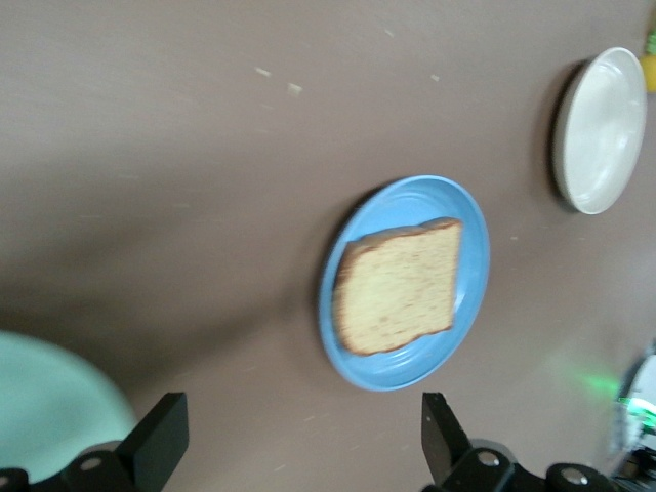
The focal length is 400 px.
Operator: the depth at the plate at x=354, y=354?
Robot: 32.7 centimetres
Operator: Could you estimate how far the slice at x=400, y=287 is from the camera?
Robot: 33.6 centimetres
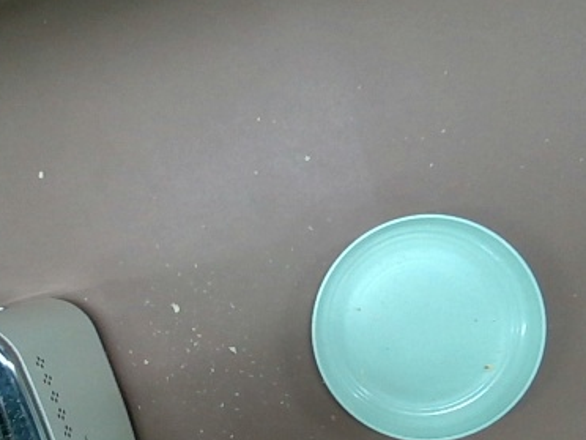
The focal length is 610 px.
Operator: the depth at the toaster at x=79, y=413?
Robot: 43.4 centimetres
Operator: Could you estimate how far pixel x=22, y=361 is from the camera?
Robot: 38.5 centimetres
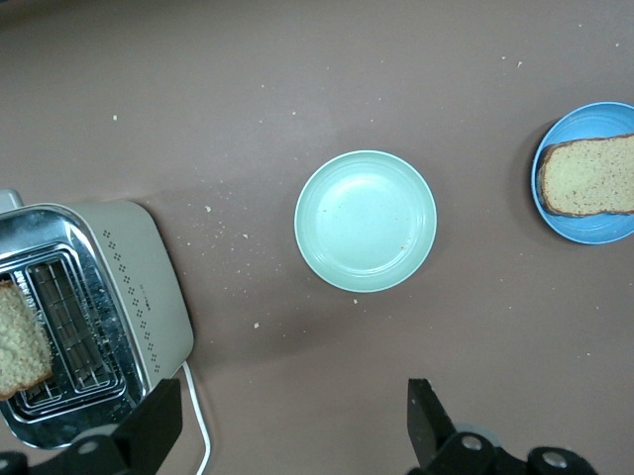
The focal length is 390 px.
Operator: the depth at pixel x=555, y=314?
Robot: 58.0 centimetres
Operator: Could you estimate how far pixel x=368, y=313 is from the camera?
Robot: 57.2 centimetres
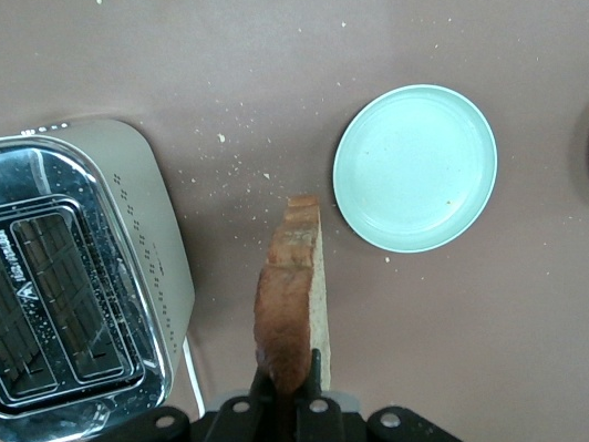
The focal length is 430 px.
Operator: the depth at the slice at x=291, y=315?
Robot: 13.0 centimetres
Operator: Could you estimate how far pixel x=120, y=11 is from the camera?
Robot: 43.2 centimetres
